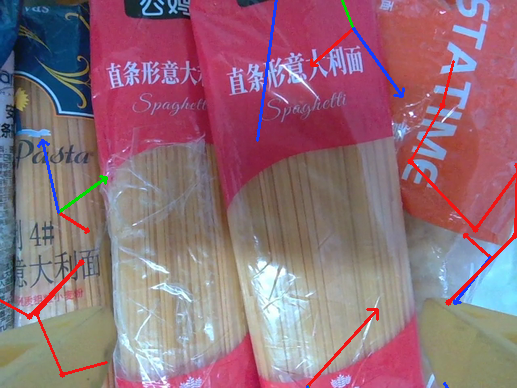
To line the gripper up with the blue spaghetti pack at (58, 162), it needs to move 10.4 centimeters to the left.
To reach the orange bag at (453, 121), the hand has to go right.
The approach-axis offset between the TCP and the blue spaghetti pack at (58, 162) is 8.0 centimeters.
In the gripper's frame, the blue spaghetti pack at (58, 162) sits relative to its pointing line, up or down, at 2.1 centimeters up.
